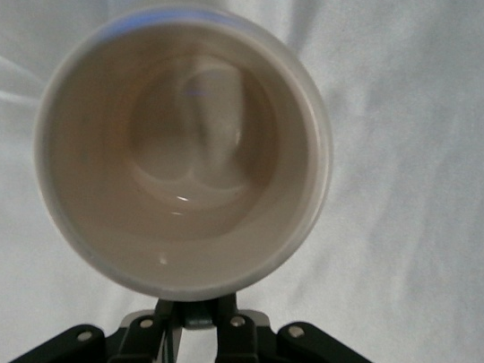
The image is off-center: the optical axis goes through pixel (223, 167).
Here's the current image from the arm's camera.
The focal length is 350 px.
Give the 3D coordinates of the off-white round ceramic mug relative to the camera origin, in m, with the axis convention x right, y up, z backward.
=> (-0.022, 0.005, -0.185)
